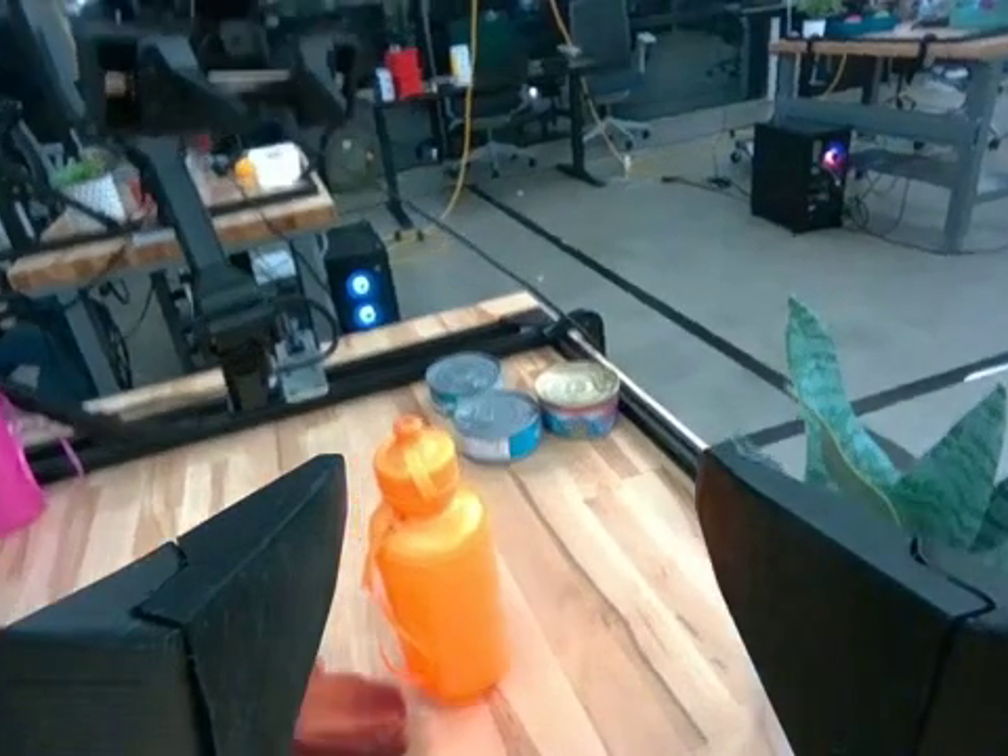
### Check whether the width of the orange bottle at column 431, row 549 is under 0.056 metres. Answer yes or no.
no

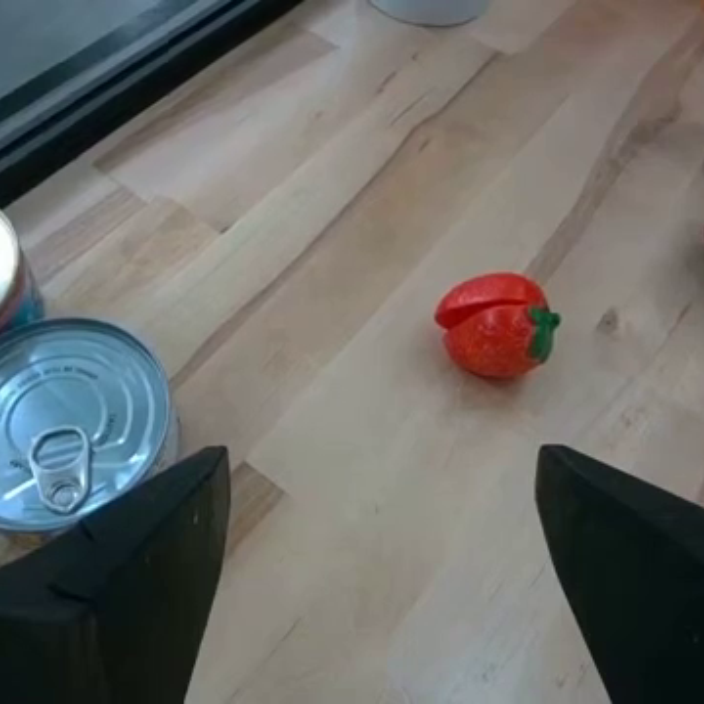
### Check whether the width of the small red tomato at column 501, row 323 is under 0.03 metres. Answer yes or no.
no

